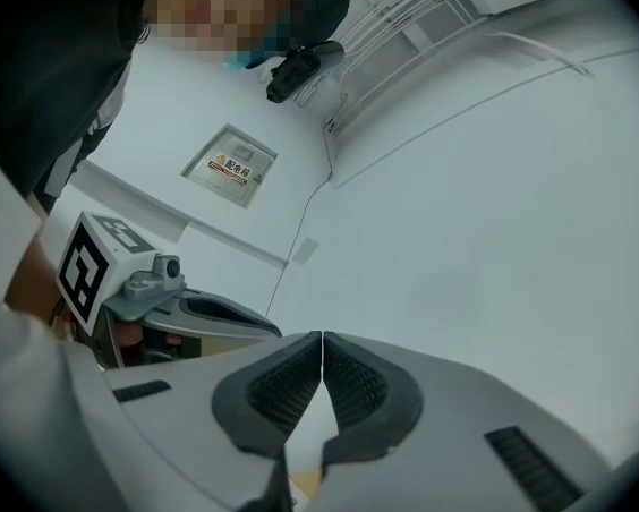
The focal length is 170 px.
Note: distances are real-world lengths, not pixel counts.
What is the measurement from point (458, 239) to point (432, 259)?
104 millimetres

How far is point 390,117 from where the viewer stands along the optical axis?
0.99m

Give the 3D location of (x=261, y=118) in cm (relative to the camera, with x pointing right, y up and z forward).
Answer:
(-50.0, 115.0, 115.0)

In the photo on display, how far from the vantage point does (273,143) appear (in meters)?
1.19

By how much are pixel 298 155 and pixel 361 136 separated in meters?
0.57

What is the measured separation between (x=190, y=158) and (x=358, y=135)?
1.34 meters

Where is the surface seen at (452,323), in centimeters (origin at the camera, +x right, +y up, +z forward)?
(35.6, -18.7, 37.8)

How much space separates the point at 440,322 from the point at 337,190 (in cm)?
109.7

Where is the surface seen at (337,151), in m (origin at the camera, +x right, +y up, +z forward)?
(0.178, 1.071, 1.564)

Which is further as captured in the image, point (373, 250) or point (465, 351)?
point (373, 250)

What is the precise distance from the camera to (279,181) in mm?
1166

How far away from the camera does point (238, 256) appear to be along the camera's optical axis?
3.244ft

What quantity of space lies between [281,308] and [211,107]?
160.0 centimetres

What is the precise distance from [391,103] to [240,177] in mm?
1341

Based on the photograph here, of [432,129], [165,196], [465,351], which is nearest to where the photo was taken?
[465,351]

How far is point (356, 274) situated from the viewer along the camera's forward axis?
75.9 cm

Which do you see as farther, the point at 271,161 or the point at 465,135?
the point at 271,161

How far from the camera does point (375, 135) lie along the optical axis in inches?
42.06

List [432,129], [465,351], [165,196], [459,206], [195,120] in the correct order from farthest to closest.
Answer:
[195,120], [165,196], [432,129], [459,206], [465,351]

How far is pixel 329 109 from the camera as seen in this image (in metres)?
1.41

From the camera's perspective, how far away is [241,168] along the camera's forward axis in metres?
1.05

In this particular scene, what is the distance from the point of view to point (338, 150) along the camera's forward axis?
1548 millimetres

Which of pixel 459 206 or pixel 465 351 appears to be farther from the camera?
pixel 459 206
